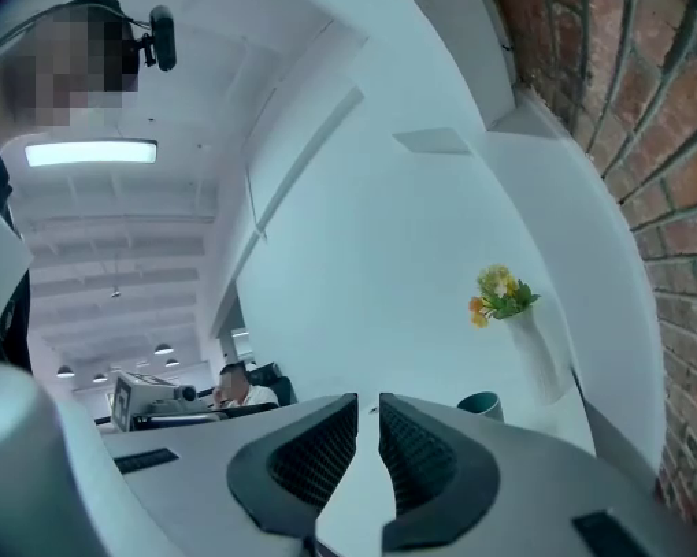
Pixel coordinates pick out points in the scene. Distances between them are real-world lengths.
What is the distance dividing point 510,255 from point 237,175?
2.441 meters

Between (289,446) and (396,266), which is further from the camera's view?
(396,266)

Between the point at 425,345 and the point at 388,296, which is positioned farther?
the point at 388,296

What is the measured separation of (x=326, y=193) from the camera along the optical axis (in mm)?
1016

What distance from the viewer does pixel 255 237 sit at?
173.2 cm

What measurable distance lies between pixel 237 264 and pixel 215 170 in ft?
4.451

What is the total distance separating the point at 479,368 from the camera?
0.502 meters

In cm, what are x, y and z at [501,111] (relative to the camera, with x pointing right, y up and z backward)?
(32.5, 37.7, -31.2)

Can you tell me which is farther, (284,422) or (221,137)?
(221,137)

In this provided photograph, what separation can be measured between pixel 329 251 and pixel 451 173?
25.27 inches

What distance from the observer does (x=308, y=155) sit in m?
1.125

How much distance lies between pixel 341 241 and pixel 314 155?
58.6 centimetres

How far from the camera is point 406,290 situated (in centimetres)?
70.8

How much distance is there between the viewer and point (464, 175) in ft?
1.743

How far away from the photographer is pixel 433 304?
633 millimetres

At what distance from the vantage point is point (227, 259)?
228.5 centimetres

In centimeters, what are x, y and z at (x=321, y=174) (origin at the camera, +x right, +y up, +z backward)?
(-15.4, 55.8, -105.2)

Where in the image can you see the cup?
(479, 404)
